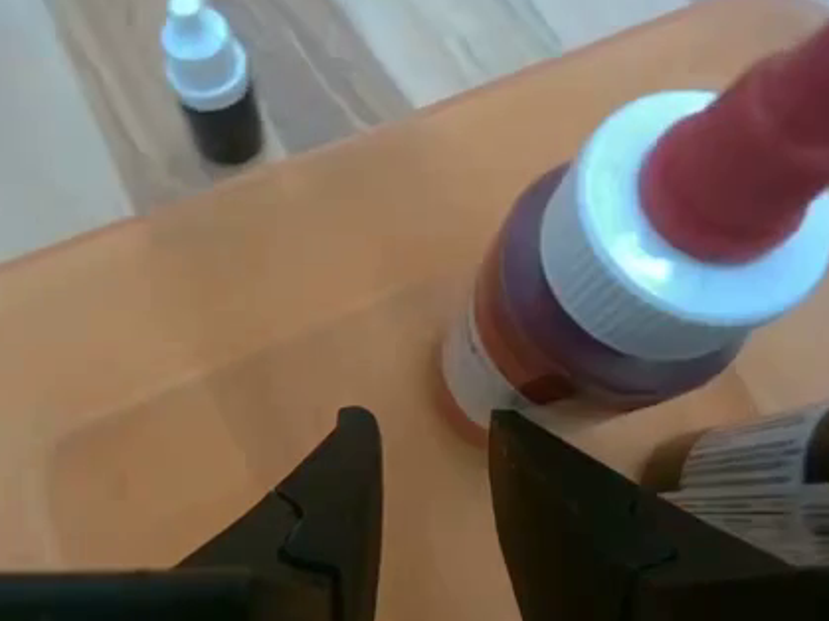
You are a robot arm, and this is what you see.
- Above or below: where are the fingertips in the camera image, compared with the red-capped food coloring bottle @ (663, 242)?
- below
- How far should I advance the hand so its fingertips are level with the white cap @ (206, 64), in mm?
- about 54 mm
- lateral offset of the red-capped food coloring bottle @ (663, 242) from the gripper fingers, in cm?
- right 1.8 cm
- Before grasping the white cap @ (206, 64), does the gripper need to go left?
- yes
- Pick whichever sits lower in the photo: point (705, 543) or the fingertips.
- point (705, 543)
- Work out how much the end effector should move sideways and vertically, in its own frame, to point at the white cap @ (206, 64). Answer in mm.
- left 47 mm, then up 59 mm
